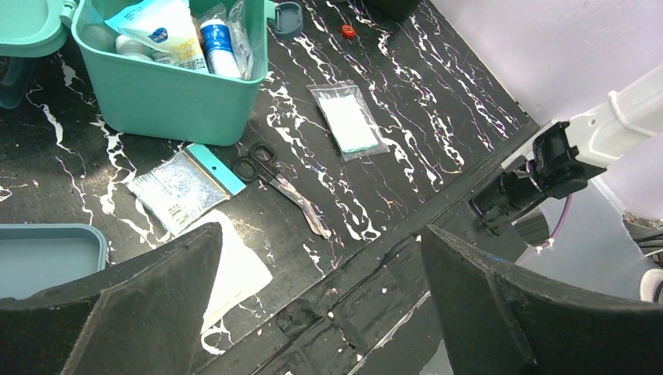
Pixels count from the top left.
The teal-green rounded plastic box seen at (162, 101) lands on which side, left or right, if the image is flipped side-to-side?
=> right
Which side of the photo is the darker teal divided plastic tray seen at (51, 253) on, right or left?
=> left
